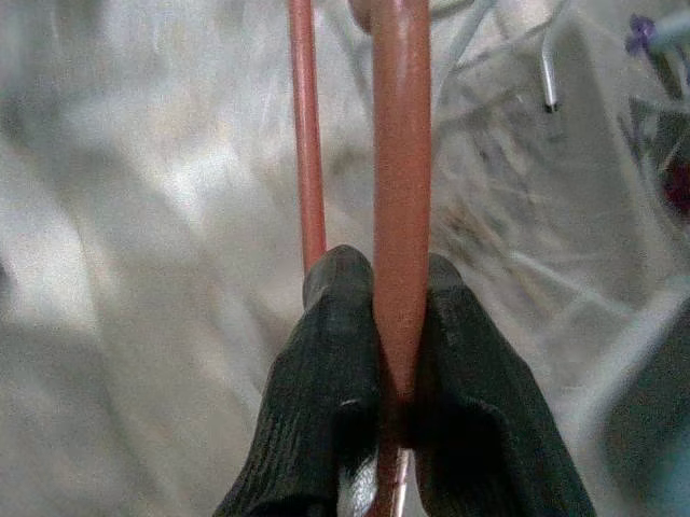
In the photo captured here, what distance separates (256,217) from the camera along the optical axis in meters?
0.792

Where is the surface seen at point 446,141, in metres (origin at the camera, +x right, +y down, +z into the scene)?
(0.229, -0.249, 0.954)

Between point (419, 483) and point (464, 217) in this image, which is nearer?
point (419, 483)

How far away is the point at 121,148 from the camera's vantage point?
69.0 cm

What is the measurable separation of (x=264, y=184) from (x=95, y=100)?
289mm

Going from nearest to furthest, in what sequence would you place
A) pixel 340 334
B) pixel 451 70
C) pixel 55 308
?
pixel 340 334 < pixel 55 308 < pixel 451 70

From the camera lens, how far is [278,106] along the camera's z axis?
0.787m

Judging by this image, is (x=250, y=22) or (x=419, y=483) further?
(x=250, y=22)

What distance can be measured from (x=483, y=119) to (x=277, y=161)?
0.505 metres

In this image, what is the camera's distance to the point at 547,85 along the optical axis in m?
1.060

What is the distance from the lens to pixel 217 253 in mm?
771

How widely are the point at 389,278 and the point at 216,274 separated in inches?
29.24

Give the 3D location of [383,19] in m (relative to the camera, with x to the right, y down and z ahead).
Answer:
(0.006, -0.035, 0.065)

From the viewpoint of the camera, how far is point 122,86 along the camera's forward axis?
68.3 centimetres

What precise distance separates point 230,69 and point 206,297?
0.396 metres

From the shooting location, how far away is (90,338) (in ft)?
2.290

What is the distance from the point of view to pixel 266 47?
2.522 ft
